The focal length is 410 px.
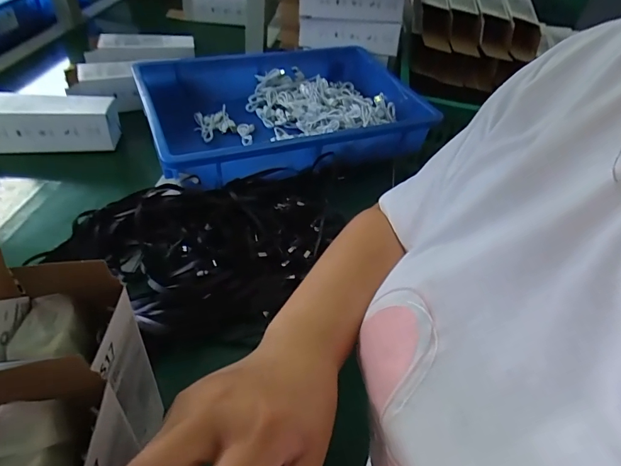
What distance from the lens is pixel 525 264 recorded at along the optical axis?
208 millimetres

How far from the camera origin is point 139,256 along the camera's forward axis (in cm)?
48.4

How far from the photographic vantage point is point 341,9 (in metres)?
0.795

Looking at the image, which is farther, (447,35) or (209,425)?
(447,35)

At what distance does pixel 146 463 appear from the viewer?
6.32 inches

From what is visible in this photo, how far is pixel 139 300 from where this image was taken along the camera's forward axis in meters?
0.422

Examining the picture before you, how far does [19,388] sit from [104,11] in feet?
3.868

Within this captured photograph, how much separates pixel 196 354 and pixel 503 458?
0.305 meters

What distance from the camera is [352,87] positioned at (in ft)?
2.625

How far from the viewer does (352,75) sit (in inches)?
32.58

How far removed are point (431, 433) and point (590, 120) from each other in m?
0.174

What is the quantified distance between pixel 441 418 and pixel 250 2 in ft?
3.244

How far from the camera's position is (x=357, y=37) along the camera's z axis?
81.8 cm

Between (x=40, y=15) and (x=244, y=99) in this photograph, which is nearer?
(x=244, y=99)

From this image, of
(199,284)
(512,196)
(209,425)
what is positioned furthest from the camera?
(199,284)

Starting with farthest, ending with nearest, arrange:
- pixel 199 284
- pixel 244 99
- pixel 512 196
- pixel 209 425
pixel 244 99 > pixel 199 284 > pixel 512 196 > pixel 209 425

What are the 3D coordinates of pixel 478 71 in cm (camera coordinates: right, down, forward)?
(35.5, -34.2, 88.6)

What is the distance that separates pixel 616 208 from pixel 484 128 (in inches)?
4.19

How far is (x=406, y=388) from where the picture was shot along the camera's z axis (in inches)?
8.62

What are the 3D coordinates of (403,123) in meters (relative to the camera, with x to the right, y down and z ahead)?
(0.139, -0.163, 0.623)

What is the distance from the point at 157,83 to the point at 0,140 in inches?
9.62

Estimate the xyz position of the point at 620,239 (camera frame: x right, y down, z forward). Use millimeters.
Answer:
(134, 3, 182)

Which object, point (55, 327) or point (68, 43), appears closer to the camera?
point (55, 327)
